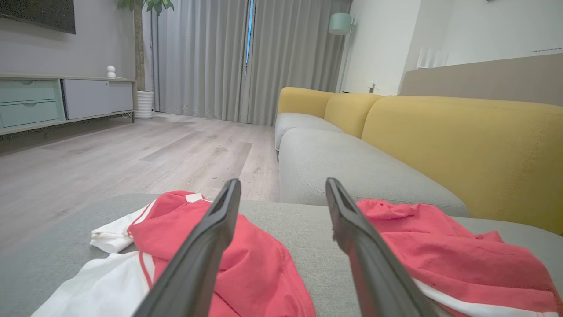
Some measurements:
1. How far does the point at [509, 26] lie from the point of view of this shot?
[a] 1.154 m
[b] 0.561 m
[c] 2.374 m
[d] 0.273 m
a
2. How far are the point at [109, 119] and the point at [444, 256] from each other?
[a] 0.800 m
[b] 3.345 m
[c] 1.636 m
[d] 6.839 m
b
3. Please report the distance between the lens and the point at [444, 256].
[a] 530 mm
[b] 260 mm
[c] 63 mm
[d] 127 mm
b
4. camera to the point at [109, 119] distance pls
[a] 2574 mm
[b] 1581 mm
a
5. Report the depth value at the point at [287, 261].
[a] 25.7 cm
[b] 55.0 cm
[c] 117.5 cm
a
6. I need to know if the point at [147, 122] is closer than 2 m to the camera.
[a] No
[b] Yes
a
